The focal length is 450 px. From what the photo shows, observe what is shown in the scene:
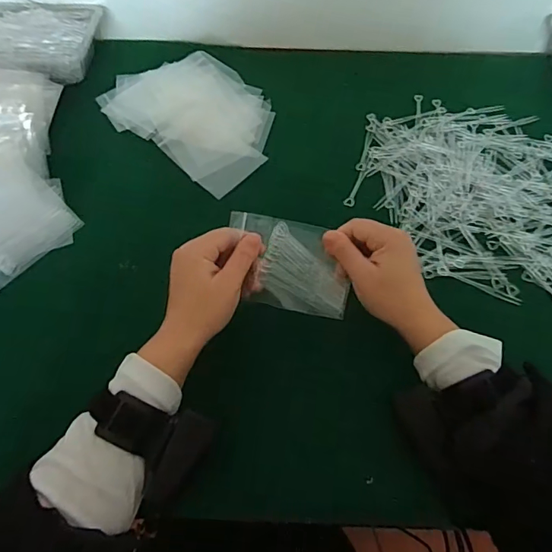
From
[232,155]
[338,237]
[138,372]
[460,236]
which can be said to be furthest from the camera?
[232,155]

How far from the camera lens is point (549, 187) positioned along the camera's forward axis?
517mm

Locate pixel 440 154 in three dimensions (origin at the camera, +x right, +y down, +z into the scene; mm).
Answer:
(200, -146, 538)

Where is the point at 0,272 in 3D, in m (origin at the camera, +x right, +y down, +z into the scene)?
(-0.283, -0.004, 0.479)

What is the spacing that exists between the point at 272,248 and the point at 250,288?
1.66 inches

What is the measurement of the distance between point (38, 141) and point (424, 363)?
476mm

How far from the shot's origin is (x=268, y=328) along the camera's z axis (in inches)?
21.08

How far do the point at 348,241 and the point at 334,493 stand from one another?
280mm

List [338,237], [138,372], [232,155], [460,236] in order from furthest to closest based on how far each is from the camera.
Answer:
[232,155] → [460,236] → [338,237] → [138,372]

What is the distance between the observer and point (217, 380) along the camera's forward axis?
527mm

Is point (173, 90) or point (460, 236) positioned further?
point (173, 90)

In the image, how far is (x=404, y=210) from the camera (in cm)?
50.7

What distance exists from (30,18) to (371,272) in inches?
22.61

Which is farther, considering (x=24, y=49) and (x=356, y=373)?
(x=24, y=49)

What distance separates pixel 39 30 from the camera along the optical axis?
59.4 centimetres

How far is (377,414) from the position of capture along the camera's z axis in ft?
1.602

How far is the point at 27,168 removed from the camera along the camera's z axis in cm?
49.3

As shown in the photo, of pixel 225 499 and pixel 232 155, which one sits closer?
pixel 225 499

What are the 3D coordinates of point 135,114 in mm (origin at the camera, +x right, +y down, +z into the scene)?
(-177, -205, 577)

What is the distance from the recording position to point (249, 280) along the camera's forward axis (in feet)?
1.357

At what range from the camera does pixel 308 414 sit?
519mm

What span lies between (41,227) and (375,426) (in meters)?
0.415

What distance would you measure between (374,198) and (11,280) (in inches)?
15.80
